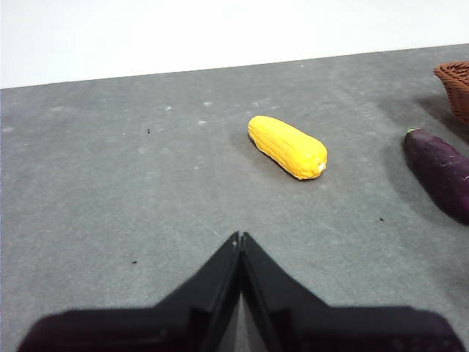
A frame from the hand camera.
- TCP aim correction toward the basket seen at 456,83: right: 0.275 m, then up: 0.033 m
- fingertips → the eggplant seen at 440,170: 0.267 m
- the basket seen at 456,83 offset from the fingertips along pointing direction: 0.325 m
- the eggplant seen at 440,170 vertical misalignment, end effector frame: down: 0.034 m
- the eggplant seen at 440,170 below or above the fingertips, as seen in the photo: above
